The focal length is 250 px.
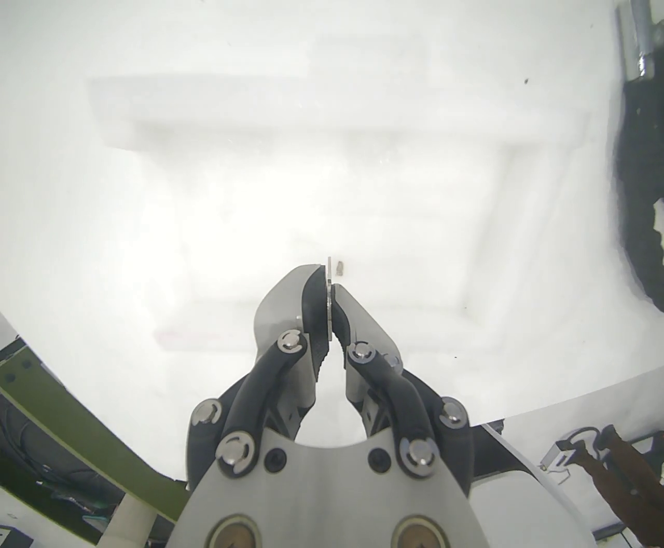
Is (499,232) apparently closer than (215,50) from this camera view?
No

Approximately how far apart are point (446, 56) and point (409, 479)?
207 mm

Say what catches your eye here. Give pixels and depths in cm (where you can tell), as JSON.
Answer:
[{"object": "white foam tray", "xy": [321, 171], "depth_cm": 16.0}, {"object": "thin metal key", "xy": [328, 292]}]

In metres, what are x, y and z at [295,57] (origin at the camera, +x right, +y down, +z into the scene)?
(-0.018, -0.132, 0.138)

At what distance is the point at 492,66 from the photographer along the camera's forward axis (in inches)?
5.57

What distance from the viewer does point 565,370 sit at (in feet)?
0.859

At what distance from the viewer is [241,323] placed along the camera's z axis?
20.1 centimetres

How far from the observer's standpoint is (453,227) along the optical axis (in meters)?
0.178

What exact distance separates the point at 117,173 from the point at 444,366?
0.316 m

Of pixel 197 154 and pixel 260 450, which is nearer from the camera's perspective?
pixel 260 450

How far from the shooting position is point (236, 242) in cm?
17.6

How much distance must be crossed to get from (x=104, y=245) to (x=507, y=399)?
0.422 meters

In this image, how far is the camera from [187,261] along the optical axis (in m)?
0.181

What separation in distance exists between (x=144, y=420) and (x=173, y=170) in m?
0.266

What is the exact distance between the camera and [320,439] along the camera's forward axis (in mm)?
293

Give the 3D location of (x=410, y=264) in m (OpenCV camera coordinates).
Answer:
(0.064, -0.014, 0.188)

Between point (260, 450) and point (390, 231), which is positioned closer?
point (260, 450)

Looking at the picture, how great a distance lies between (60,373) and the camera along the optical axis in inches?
9.06
